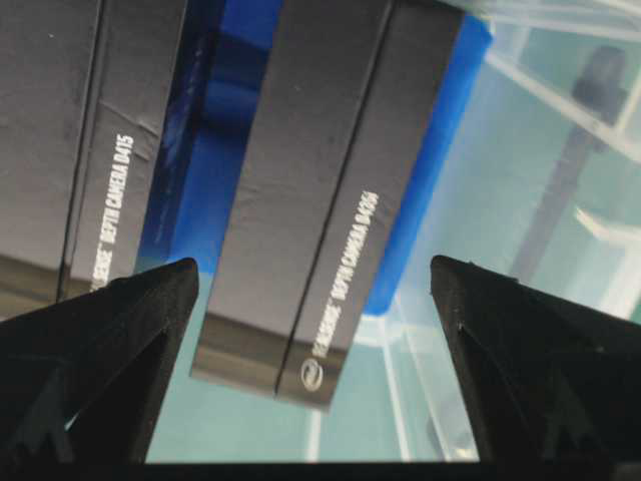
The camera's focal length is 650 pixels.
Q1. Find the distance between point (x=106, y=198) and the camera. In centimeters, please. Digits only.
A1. 20.9

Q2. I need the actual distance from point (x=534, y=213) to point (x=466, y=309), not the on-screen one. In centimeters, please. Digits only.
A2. 7.5

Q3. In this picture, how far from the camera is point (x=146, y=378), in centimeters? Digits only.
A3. 12.9

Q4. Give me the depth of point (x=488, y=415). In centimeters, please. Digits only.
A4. 12.5

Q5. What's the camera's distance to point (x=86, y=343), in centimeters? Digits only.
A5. 9.9

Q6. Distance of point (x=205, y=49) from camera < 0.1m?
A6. no

